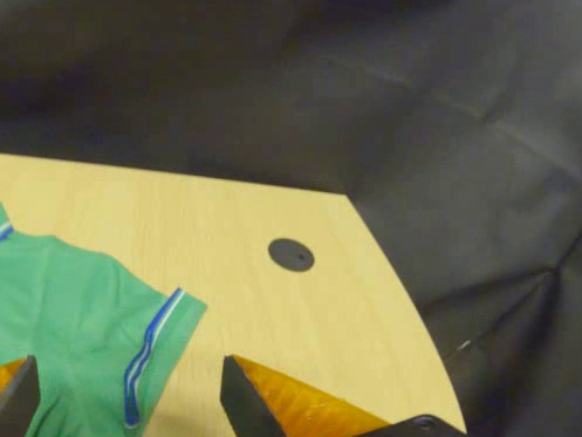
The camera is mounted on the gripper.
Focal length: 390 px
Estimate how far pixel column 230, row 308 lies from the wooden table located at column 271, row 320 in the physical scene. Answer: 3.9 cm
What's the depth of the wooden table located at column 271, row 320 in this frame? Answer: 32.2 cm
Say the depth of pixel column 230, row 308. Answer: 31.4 cm
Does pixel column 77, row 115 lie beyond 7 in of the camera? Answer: yes
